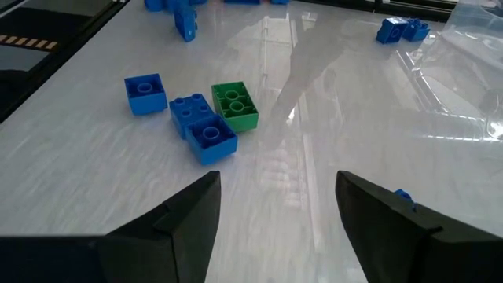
<question>For which would a laser rangefinder at the camera measure a shorter light flight time: the blue block seen at column 144, row 86 or the blue two-by-several brick seen at column 416, row 31?</question>
<answer>the blue block</answer>
<question>From the camera's view, which of right or left makes the statement 'the blue two-by-several brick seen at column 416, row 31 lies to the ___ of the green block seen at column 234, row 106' untrue?</question>
<answer>left</answer>
<question>If the green block seen at column 234, row 106 were stacked directly on top of the blue block seen at column 144, row 86, which way would the green block seen at column 234, row 106 have to shift sideways in the image: right or left?</question>
<answer>left</answer>
<question>Should the operator aim the camera further left or right to push the blue block seen at column 144, row 86 out of the frame sooner?</question>
<answer>right</answer>
<question>Scanning this photo from bottom to top, which do you reach first, the blue two-by-several brick seen at column 416, row 31 or the green block seen at column 234, row 106?</question>
<answer>the green block</answer>
<question>In a nearest-first ordering of the blue block seen at column 144, row 86 and the blue two-by-several brick seen at column 416, row 31 by distance from the camera, would placing the blue two-by-several brick seen at column 416, row 31 second be wrong or correct?</question>
<answer>correct</answer>
